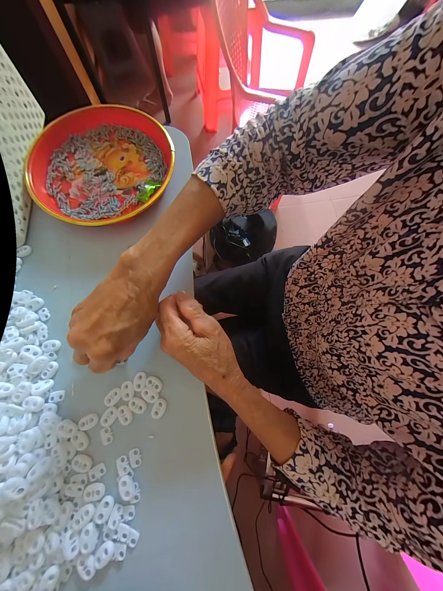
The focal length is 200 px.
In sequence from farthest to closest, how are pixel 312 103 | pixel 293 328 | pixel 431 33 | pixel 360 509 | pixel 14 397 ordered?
pixel 293 328 → pixel 14 397 → pixel 360 509 → pixel 312 103 → pixel 431 33

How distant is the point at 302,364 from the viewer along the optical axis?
37.5cm

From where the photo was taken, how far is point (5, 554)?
0.201 meters

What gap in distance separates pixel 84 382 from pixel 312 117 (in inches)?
15.11

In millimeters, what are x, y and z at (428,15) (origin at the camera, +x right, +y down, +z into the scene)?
(135, -182, 130)

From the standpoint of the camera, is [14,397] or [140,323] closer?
[140,323]

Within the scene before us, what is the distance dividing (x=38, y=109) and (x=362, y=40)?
104.91 inches

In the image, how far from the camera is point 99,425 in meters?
0.240

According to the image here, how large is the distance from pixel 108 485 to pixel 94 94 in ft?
6.234

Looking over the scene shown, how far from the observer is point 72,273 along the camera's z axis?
0.297 metres

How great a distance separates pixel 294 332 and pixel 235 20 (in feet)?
3.946

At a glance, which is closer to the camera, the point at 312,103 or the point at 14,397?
the point at 312,103

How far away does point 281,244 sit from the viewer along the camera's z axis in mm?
1208

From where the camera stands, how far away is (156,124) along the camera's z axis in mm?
332

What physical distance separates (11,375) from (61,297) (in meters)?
0.106

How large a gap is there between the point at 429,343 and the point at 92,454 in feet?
1.169

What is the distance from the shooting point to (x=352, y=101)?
163 mm

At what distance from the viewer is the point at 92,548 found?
0.204 m

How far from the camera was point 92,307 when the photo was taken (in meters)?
0.191

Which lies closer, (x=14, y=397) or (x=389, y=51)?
(x=389, y=51)

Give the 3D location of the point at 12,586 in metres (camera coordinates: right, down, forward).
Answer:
(-0.200, 0.278, 0.192)

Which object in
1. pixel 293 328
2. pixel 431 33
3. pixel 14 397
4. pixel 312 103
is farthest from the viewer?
pixel 293 328

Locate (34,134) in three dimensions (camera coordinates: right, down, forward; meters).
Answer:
(-0.307, -0.265, 0.330)
